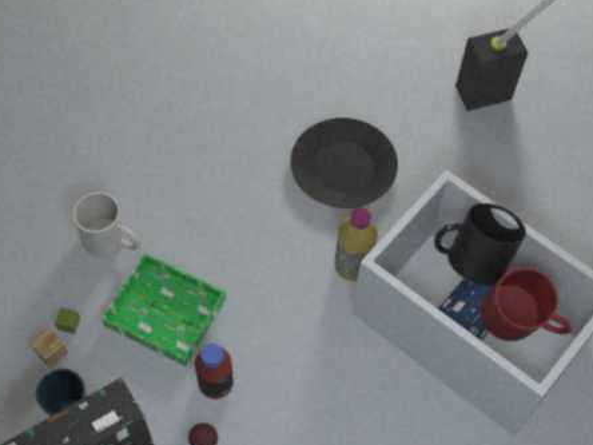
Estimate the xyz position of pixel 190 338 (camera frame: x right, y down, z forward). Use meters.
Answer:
(-0.160, 0.175, 1.517)

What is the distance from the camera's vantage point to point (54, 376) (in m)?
1.395

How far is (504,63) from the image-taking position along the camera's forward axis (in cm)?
164.5

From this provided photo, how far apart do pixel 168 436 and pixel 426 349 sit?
391 millimetres

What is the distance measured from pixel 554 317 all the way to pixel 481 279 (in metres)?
0.114

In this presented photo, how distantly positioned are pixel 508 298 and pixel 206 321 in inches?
17.48

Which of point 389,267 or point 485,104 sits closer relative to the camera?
point 389,267

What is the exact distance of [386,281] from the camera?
1386 millimetres

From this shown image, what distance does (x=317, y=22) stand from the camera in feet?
6.002

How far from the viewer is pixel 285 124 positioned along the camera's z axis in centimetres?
171.7

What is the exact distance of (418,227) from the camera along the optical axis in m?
1.507

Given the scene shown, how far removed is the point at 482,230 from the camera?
147.3cm

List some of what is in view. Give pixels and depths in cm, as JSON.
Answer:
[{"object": "cup", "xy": [59, 390], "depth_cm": 143.0}, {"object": "mug", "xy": [478, 249], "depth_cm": 139.5}]

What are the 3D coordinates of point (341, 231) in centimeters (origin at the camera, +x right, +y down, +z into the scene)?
(6.6, 1.4, 148.9)

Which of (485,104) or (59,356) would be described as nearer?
(59,356)

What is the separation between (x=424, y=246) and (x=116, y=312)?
49.0 cm

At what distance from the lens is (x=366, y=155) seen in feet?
5.530
